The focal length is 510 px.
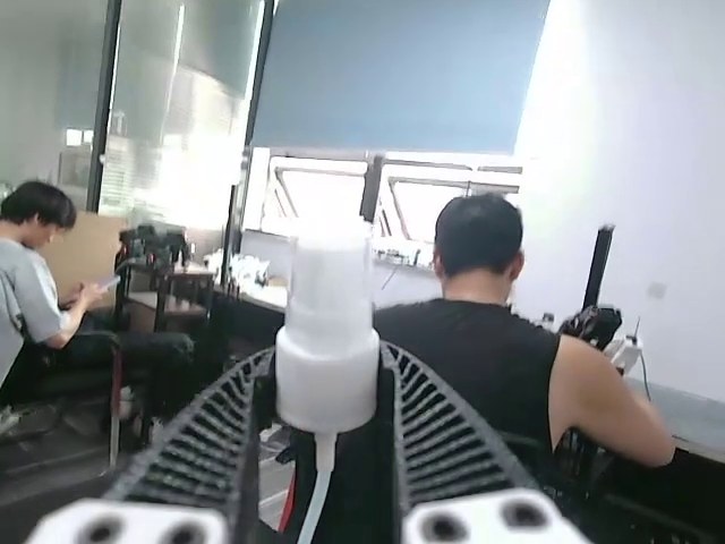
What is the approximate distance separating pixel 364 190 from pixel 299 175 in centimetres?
50.6

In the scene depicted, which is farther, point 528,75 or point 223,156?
point 223,156

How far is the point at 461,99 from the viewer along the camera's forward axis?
2.24 m

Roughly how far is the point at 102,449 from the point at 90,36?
194.2 cm

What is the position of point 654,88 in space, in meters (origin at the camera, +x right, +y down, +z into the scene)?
(1.015, -0.598, 1.756)

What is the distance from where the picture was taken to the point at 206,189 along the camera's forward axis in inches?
120.47

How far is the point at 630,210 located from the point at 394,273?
111.9 centimetres

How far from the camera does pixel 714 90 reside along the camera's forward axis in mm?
1635

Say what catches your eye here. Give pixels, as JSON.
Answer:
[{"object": "tube", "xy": [322, 482]}]

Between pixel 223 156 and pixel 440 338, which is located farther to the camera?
pixel 223 156

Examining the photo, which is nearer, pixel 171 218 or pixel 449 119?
pixel 449 119

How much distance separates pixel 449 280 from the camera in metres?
0.89

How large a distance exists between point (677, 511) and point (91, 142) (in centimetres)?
280.5

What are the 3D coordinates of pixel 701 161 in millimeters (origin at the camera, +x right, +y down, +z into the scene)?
(1111, -331, 1655)

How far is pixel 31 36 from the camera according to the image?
2.36 meters

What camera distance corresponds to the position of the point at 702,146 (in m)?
1.66

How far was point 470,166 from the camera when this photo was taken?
2272mm

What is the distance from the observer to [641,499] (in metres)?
1.25
